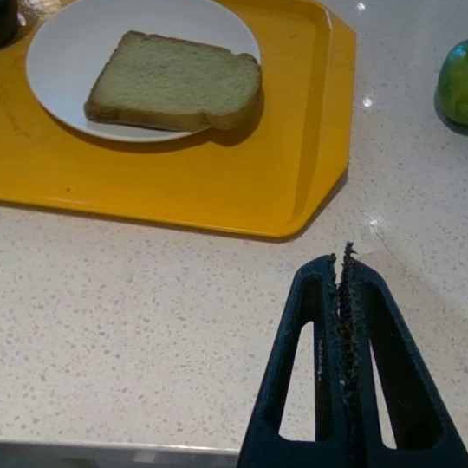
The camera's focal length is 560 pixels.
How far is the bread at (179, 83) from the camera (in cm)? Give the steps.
Actual span ~ 13.6 cm
Edge pixels: (100, 74), (258, 92)
Span in pixels = sqrt((258 - 100)**2 + (92 - 74)**2) = 159 px
Distance from the camera = focal length * actual span / span in pixels = 560 * 13.6 / 159 = 47.9 cm
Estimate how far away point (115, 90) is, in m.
0.459
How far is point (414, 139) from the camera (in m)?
0.504
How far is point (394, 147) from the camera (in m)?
0.497
